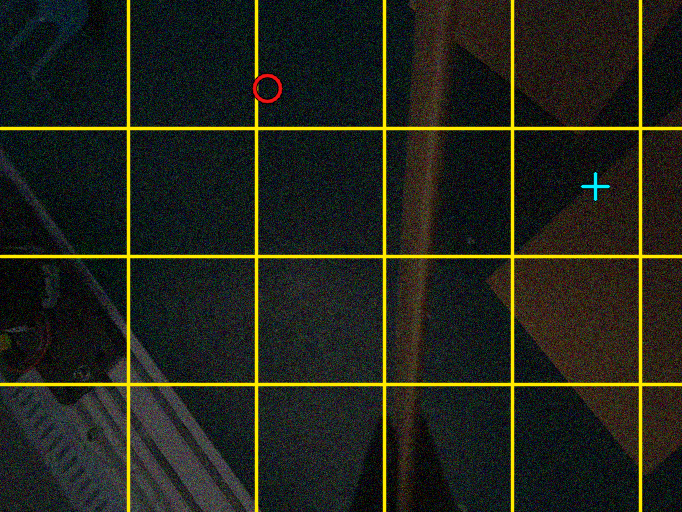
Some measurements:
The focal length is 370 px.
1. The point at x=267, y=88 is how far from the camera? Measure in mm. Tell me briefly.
327 mm from the camera.
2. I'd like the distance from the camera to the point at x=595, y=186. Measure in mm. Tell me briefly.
Estimated at 255 mm.
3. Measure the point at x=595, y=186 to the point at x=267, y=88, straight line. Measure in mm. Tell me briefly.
That's roughly 278 mm.
